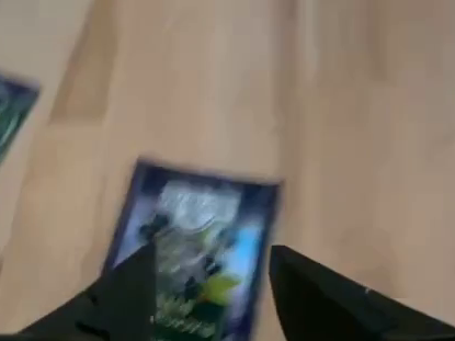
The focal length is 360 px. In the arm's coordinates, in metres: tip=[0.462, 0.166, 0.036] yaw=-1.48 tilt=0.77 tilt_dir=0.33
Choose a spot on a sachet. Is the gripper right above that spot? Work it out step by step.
Sachet: at (196, 269)
Going straight down, the gripper lands at: (230, 276)
Error right in the image: about -0.013 m
Error up in the image: about 0.003 m
Image right, in the arm's axes = (cos(yaw), sin(yaw)) = (cos(-1.48), sin(-1.48)) = (0.091, -0.996)
Image up, in the arm's axes = (-sin(yaw), cos(yaw)) = (0.996, 0.091)
Move = error right * image right + error up * image up = -0.013 * (0.091, -0.996) + 0.003 * (0.996, 0.091) = (0.002, 0.013) m
Goal = tip + move = (0.462, 0.166) + (0.002, 0.013) = (0.464, 0.179) m
Length of the move = sqrt(0.002^2 + 0.013^2) = 0.013 m
Lined up (within 0.02 m)? 0.013 < 0.02, so yes
